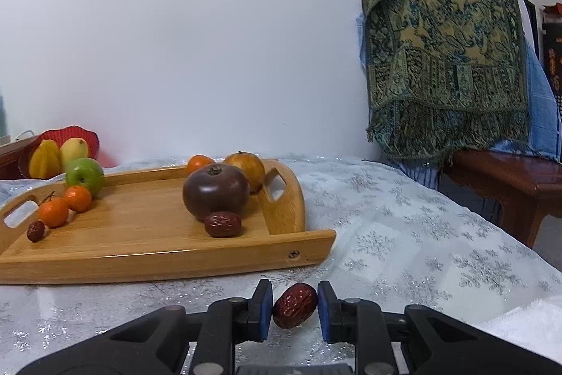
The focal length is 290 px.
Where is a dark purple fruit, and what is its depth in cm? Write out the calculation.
Pixel: (218, 187)
Edge pixels: (182, 198), (248, 183)
Apparent span = √((248 − 182)² + (198 − 183)²) = 68 px
Actual span ≈ 6.3 cm
Depth = focal length × actual span / apparent span = 290 × 6.3 / 68 = 26.9 cm
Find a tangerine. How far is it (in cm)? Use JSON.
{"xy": [76, 196], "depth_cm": 27.8}
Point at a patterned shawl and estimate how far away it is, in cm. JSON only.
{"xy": [446, 59], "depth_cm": 62.7}
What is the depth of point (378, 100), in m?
0.677
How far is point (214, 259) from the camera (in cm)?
19.6
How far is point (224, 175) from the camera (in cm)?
25.9
